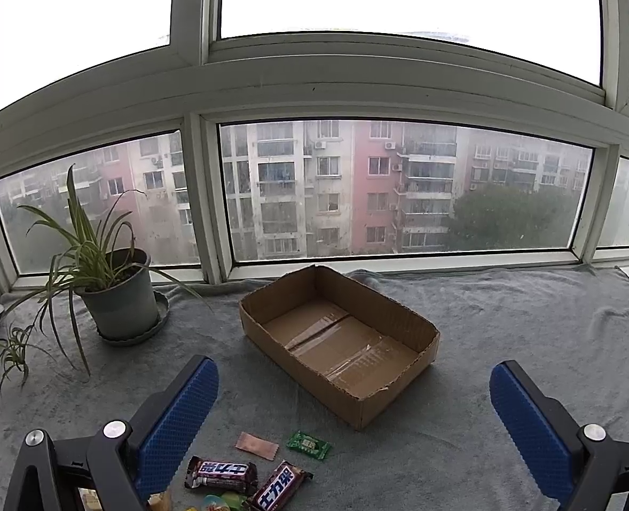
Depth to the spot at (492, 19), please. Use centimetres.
44.9 cm
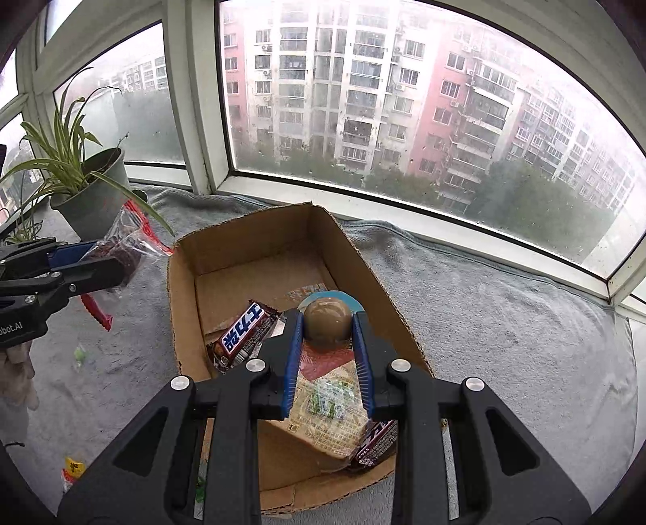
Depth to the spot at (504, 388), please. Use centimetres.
19.6 cm
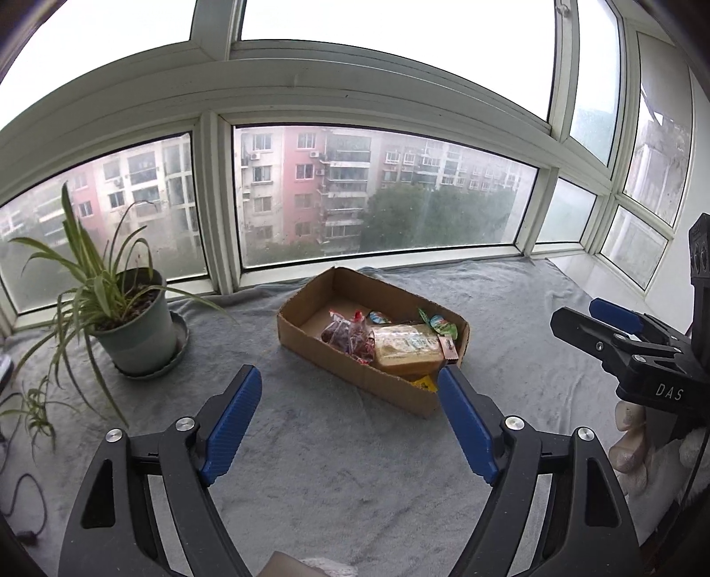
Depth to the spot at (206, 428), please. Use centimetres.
7.3 cm
